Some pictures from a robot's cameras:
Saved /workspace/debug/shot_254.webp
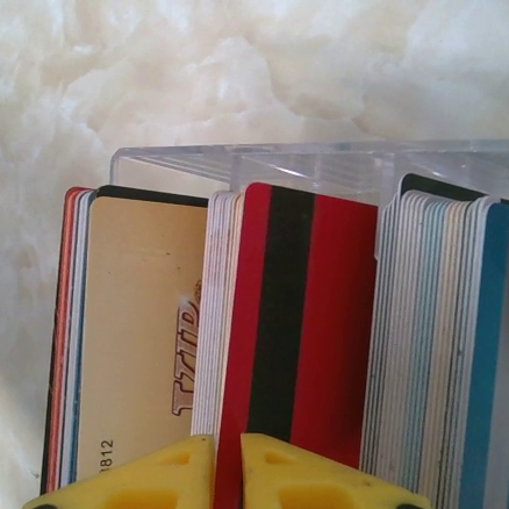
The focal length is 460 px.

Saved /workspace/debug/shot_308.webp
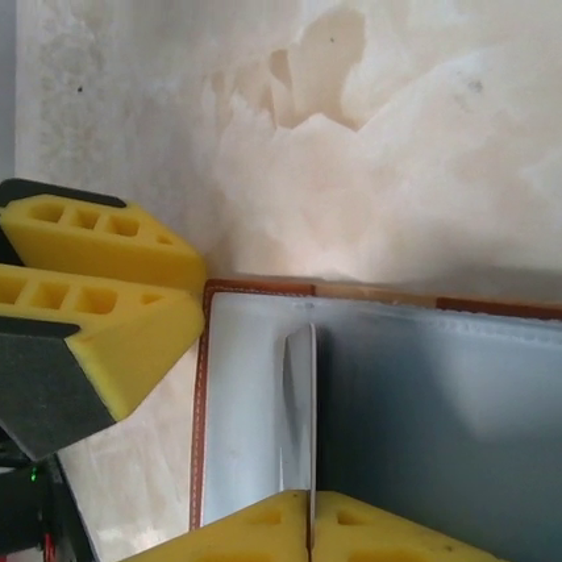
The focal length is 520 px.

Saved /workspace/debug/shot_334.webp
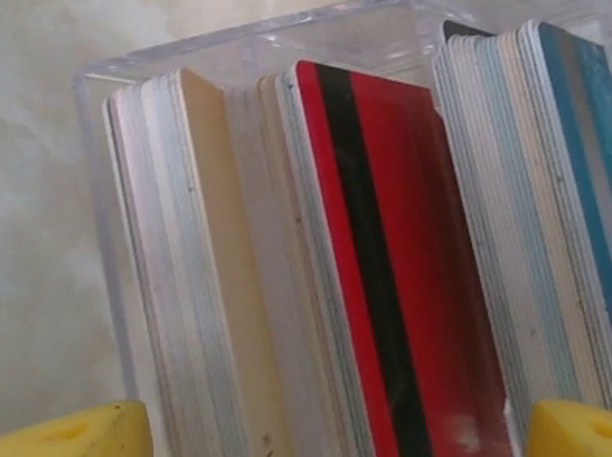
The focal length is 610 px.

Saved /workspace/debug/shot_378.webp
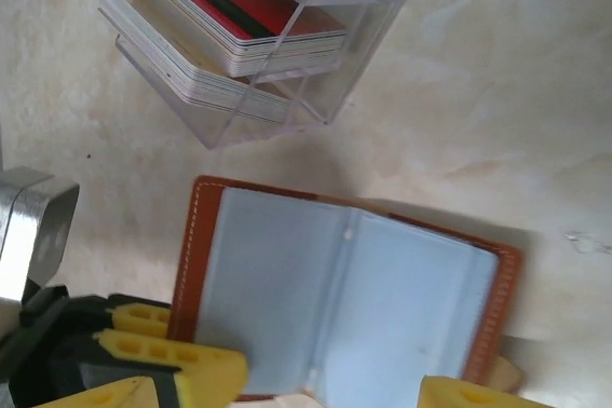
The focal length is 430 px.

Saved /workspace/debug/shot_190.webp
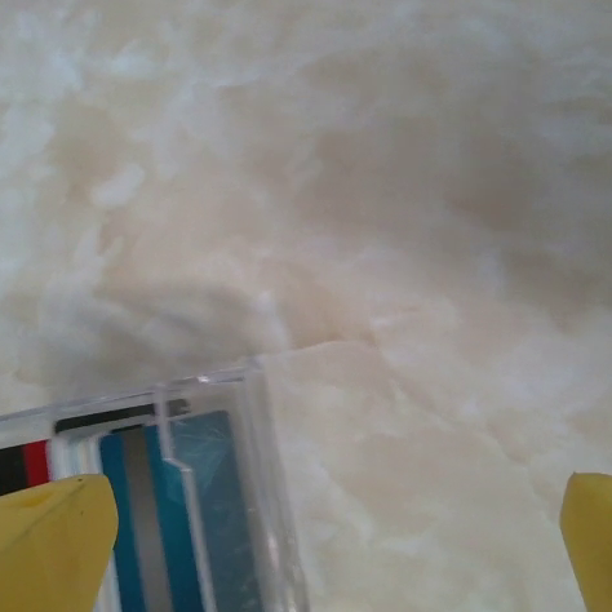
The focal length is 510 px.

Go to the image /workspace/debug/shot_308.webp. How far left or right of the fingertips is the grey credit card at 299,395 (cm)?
0.3 centimetres left.
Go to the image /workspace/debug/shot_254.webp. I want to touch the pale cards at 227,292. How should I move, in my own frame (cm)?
0.0 centimetres left, 3.1 centimetres up, 1.3 centimetres forward.
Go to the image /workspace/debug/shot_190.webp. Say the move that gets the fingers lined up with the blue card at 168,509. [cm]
5.1 centimetres left, 5.0 centimetres down.
